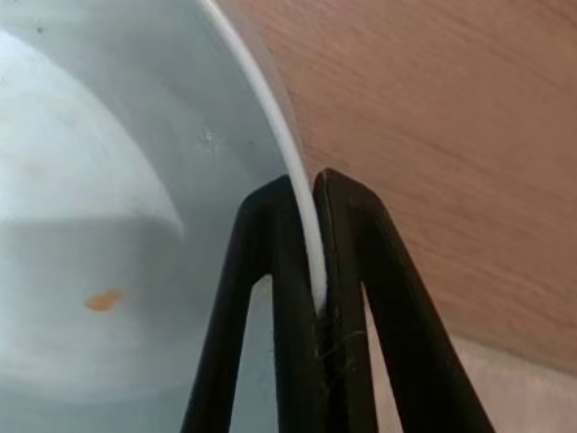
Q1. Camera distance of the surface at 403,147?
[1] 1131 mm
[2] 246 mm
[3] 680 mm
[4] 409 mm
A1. [3] 680 mm

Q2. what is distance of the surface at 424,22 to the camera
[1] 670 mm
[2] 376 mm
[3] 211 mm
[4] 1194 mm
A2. [1] 670 mm

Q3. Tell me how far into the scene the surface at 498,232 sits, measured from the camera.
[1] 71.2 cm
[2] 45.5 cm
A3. [1] 71.2 cm

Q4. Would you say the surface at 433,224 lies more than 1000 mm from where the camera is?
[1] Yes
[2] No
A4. [2] No

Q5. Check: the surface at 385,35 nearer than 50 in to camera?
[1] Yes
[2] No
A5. [1] Yes

